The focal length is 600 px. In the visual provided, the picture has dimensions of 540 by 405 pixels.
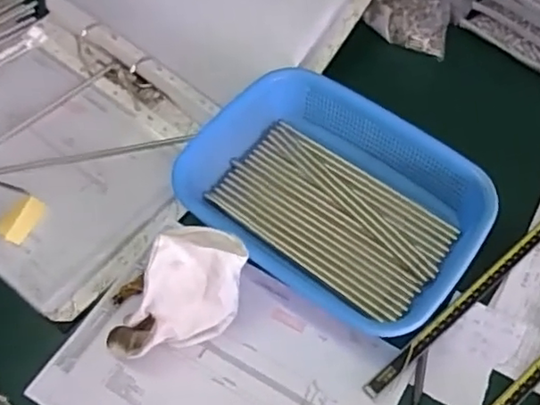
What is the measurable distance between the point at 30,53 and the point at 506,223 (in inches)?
22.62

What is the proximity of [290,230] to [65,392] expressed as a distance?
26.0 centimetres

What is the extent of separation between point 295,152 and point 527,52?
0.311 meters

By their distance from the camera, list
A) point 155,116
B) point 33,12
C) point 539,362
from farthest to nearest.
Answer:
point 33,12 → point 155,116 → point 539,362

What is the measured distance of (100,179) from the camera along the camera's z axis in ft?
2.191

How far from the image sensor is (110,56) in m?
0.743

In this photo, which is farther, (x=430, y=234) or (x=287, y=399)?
(x=430, y=234)

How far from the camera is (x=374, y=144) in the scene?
632mm

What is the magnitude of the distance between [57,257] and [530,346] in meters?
0.470

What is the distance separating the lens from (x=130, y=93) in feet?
2.369

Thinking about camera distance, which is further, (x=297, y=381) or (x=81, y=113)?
(x=81, y=113)

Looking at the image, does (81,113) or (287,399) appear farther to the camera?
(81,113)

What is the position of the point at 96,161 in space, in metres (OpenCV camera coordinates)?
(-0.185, -0.045, 0.675)

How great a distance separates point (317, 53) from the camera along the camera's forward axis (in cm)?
71.7

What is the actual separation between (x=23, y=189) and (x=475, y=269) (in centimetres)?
47.2

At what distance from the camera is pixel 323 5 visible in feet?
2.376

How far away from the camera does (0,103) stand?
0.707 metres

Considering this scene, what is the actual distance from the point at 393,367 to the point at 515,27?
42.7cm

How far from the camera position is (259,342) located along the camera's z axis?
578 millimetres

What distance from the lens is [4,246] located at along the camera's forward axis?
2.052 feet

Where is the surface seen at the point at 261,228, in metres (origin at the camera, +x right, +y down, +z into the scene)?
(-0.007, 0.028, 0.642)

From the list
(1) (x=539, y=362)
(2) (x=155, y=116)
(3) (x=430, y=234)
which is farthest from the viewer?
(2) (x=155, y=116)

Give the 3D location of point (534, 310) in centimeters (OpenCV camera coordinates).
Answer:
(26.0, 10.7, 56.6)
